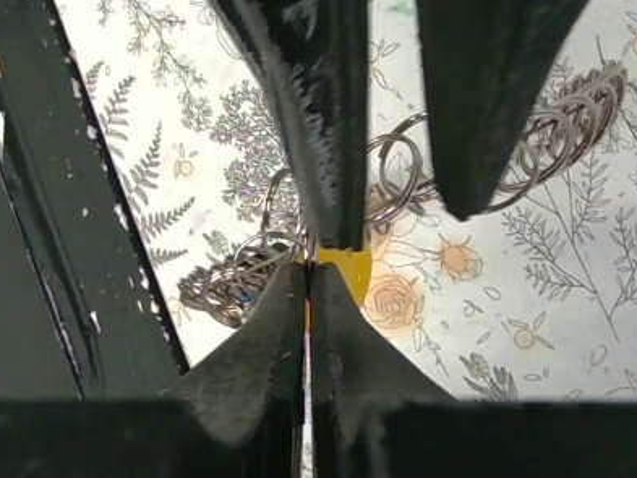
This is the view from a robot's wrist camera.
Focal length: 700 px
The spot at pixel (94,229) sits 379 mm from the camera.
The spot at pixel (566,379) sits 333 mm from the camera.
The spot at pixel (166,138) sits 363 mm from the camera.
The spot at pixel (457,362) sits 344 mm from the camera.
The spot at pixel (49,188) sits 382 mm from the camera.
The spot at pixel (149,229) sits 372 mm from the camera.
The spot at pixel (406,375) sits 90 mm from the camera.
